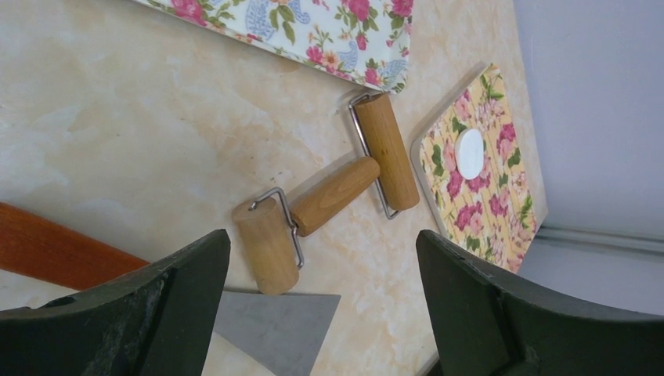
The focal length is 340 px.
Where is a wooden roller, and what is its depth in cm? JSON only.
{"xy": [374, 111], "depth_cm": 28.4}
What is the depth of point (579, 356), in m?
0.055
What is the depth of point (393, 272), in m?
0.345
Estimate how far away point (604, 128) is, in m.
0.507
